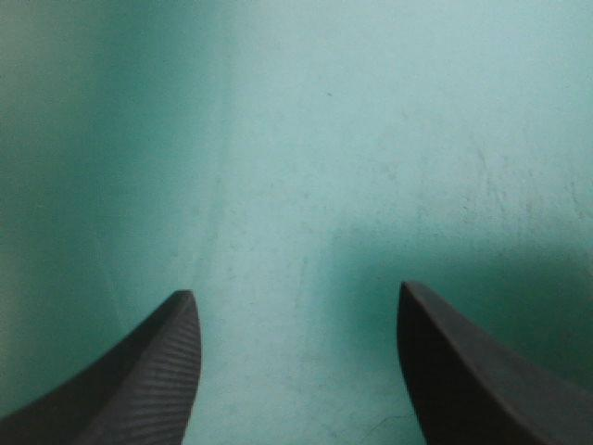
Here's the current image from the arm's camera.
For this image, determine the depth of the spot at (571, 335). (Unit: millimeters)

372 mm

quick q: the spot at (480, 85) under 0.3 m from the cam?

no

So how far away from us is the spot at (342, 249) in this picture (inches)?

12.7 in

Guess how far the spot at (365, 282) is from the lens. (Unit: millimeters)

323 mm

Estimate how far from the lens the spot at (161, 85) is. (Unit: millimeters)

312 mm

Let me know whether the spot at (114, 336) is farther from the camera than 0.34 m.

no

